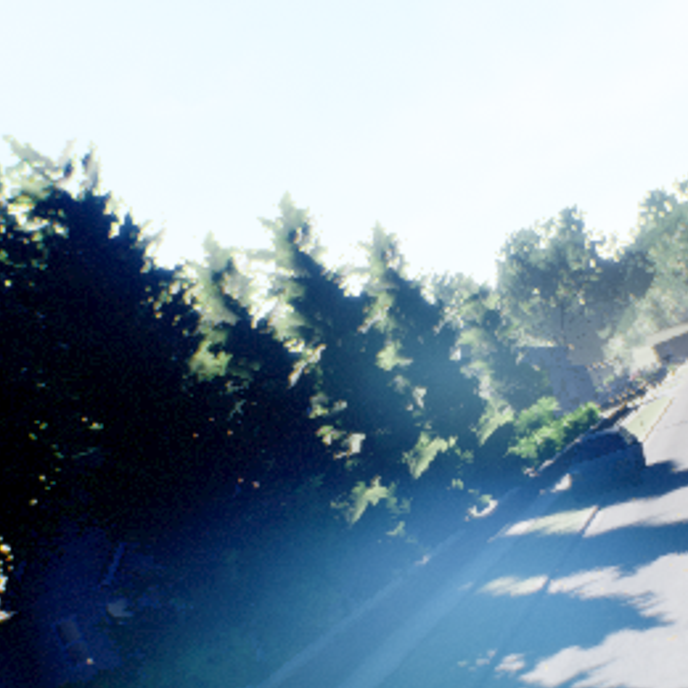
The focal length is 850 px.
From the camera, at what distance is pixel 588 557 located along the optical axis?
16000 millimetres

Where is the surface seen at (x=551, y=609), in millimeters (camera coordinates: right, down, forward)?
(3428, 4423, 13176)

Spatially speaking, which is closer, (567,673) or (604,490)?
(567,673)

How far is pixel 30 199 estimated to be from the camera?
16.6m

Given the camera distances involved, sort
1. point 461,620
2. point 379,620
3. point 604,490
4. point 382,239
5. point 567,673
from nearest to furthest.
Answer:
point 567,673 < point 461,620 < point 379,620 < point 604,490 < point 382,239

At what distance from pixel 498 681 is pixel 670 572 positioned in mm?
3534

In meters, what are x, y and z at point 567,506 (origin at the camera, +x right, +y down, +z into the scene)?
(6.48, 4.76, 23.37)

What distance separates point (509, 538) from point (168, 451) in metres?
10.2

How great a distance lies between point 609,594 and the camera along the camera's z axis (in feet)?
41.2

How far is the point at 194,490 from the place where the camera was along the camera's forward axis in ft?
51.4

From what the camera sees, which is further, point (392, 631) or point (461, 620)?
point (392, 631)

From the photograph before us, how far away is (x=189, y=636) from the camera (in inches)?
577

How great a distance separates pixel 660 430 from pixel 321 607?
25996 millimetres

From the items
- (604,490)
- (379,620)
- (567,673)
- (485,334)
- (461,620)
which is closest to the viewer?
(567,673)

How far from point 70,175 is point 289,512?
739cm

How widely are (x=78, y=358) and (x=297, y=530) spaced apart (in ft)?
16.0

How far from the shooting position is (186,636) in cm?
1426

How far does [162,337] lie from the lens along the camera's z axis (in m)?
16.2

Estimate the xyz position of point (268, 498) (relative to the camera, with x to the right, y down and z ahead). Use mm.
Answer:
(-1384, 3091, 16544)

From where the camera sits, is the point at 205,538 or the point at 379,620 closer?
the point at 205,538

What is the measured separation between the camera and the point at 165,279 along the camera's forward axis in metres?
16.4

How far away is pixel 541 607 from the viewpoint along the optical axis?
13.7 m

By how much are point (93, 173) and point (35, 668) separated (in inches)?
683
